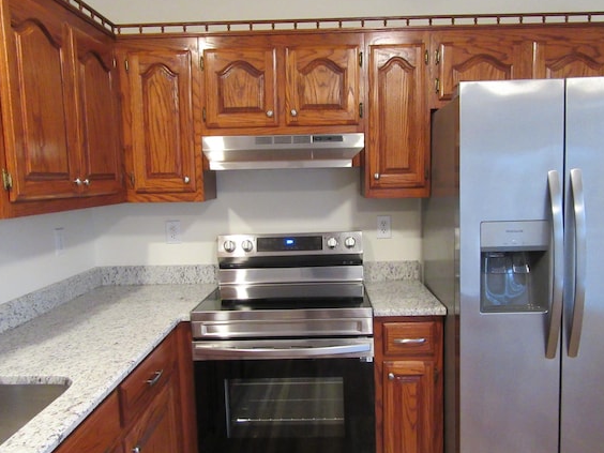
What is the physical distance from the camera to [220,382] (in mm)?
1884

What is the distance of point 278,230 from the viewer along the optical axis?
7.91ft

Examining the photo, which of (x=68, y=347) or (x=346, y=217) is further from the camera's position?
(x=346, y=217)

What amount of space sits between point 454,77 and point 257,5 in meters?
1.11

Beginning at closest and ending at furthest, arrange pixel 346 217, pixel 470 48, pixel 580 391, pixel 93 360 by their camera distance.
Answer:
pixel 93 360 → pixel 580 391 → pixel 470 48 → pixel 346 217

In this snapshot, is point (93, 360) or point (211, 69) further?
point (211, 69)

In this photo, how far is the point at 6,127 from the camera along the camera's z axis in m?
1.28

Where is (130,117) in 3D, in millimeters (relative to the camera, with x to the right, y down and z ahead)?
(-815, -518, 2065)

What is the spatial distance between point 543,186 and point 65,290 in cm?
214

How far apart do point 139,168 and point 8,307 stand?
81cm

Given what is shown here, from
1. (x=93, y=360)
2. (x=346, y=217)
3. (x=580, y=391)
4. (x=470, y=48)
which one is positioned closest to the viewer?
(x=93, y=360)

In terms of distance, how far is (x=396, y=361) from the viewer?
6.11 ft

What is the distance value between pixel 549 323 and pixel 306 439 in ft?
3.66

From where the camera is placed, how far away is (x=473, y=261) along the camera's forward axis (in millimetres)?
1625

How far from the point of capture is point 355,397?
1.85 metres

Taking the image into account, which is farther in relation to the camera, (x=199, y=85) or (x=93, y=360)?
(x=199, y=85)

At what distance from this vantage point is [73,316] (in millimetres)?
1855

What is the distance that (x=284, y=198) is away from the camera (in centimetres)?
240

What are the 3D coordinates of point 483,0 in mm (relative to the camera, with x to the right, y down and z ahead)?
(951, -1182, 2256)

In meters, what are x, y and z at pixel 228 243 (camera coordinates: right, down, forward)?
(-0.37, 0.09, 2.19)

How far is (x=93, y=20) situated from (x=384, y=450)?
2257 mm

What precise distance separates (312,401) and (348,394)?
0.56 feet

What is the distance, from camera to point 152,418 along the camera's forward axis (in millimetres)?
1562
